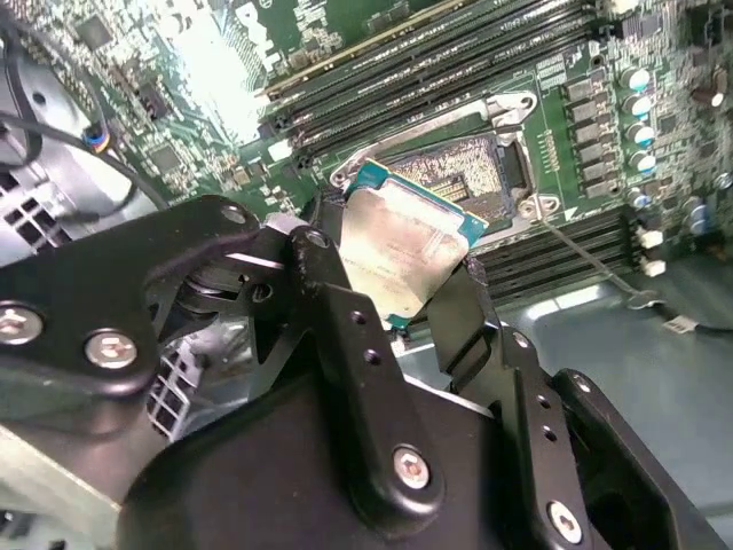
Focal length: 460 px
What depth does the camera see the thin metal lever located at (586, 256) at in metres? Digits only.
0.250
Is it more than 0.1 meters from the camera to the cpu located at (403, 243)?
yes
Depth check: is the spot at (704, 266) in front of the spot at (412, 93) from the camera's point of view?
no
